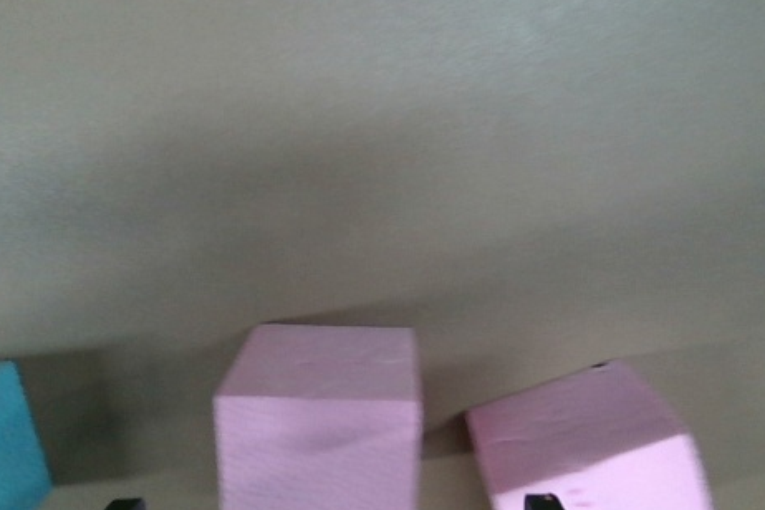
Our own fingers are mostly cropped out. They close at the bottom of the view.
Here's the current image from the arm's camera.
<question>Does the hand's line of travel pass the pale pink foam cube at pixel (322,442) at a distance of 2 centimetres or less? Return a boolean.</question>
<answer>True</answer>
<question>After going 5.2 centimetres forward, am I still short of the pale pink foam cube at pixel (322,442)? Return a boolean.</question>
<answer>False</answer>
